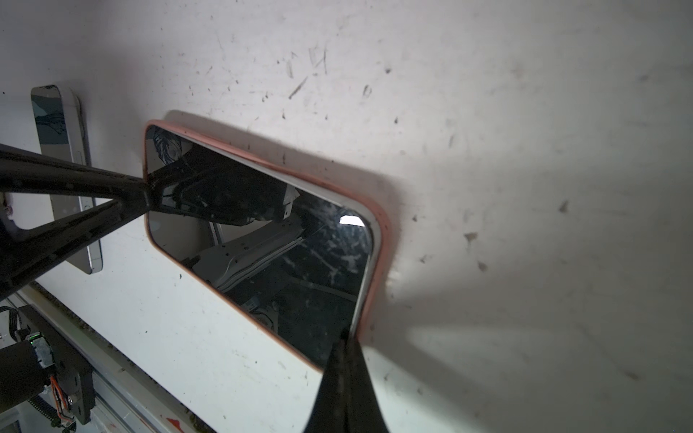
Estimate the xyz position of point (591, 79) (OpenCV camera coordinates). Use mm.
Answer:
(62, -31, 61)

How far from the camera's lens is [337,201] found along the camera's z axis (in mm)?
92

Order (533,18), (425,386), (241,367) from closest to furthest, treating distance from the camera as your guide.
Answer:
1. (533,18)
2. (425,386)
3. (241,367)

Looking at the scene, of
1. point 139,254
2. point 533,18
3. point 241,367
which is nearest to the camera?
point 533,18

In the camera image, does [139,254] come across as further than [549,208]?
Yes

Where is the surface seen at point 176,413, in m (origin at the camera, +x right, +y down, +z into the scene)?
(-0.144, 0.160, 0.206)

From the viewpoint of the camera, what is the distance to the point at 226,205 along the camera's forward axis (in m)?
0.120

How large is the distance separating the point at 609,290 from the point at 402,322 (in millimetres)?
61

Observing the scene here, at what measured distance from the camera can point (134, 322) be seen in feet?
0.658

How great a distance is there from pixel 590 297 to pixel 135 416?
1.135 ft

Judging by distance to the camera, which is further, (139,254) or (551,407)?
(139,254)

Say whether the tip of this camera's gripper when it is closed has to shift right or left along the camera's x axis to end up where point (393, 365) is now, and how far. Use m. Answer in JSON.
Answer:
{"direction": "right", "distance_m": 0.021}

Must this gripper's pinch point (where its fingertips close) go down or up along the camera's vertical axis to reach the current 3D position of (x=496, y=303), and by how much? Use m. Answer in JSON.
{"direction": "up", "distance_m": 0.023}

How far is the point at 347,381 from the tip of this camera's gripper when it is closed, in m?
0.024

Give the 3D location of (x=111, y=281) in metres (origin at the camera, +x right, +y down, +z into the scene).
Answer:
(-0.202, 0.055, 0.209)

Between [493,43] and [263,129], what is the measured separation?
88mm

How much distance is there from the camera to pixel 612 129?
6.0 cm

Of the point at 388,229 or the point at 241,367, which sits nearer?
the point at 388,229

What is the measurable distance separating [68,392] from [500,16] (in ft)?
1.567

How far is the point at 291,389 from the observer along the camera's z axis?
128 millimetres

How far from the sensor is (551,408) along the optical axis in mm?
76

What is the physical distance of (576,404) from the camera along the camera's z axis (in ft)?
0.240

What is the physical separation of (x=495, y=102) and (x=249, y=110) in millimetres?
96

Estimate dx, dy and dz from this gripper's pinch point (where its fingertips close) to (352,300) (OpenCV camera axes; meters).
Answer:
(0.004, -0.017, 0.003)

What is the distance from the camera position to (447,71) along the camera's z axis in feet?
0.242

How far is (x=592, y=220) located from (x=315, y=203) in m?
0.084

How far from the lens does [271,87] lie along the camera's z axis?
0.103m
